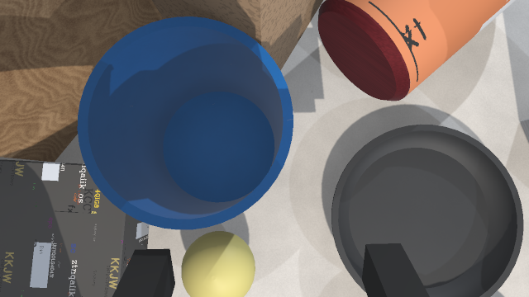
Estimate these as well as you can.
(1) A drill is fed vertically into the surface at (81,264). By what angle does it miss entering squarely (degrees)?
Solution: 0°
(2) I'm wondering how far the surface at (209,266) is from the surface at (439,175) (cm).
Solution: 14.3cm
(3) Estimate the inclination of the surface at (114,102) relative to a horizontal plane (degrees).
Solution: 90°
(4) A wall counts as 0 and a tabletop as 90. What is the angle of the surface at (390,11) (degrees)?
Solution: 85°
